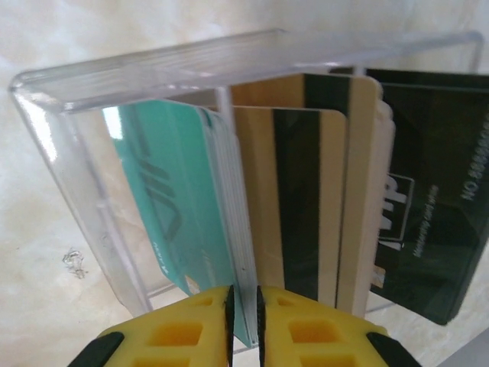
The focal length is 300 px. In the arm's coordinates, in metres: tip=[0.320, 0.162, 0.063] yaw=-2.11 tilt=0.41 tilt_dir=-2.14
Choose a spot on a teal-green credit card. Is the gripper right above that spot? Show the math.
Teal-green credit card: pixel (162, 141)
Spot straight below the gripper: (246, 300)
Gap right in the picture ~ -0.017 m
Gap up in the picture ~ 0.048 m
Picture right, in the arm's axes = (cos(yaw), sin(yaw)) = (cos(-2.11), sin(-2.11)) = (-0.513, -0.858)
Picture up, in the arm's axes = (-sin(yaw), cos(yaw)) = (0.858, -0.513)
Move = gap right * picture right + gap up * picture up = -0.017 * (-0.513, -0.858) + 0.048 * (0.858, -0.513) = (0.050, -0.010) m
Target = tip + move = (0.320, 0.162) + (0.050, -0.010) = (0.370, 0.152) m
Distance to move = sqrt(0.050**2 + (-0.010)**2) = 0.051 m
Lined up (within 0.02 m)? 0.051 >= 0.02, so no
